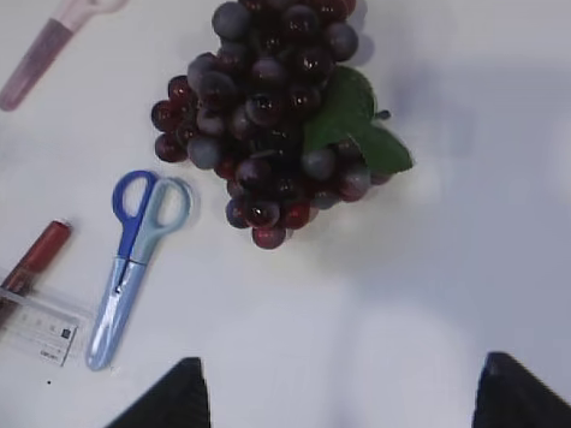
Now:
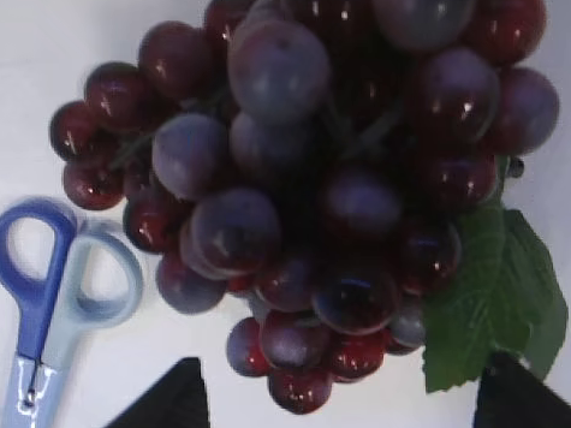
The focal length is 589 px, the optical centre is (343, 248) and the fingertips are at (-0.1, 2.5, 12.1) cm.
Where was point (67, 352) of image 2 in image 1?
[145, 251]
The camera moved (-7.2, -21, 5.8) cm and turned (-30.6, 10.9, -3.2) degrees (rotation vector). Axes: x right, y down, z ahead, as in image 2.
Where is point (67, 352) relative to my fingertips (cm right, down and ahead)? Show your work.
Match in image 1: (145, 251)
Lens distortion: small
With the camera's turn undone = (145, 251) rotated by (30.6, -10.9, 3.2) degrees = (-31, -135)
Parallax in y = -135 − 352 = -487 px
Pixels from centre = -135 − 248 = -383 px
Depth = (focal length × move down − pixels from centre × move ahead) / parallax = (589 × (-21) − (-383) × 5.8) / (-487) = (-12369 − (-2221.4)) / (-487) = -10147.6 / (-487) = 20.8 cm
Right of the camera = (x − centre x) × depth / focal length = (67 − 343) × 20.8 / 589 = -9.7 cm
Down from the camera = (y − centre y) × depth / focal length = (352 − 248) × 20.8 / 589 = 3.7 cm
From the fingertips = (right, down, depth) − fingertips = (-9.7, 3.7, 20.8) − (-0.1, 2.5, 12.1) = (-9.6, 1.2, 8.7) cm
Between the fingers? no
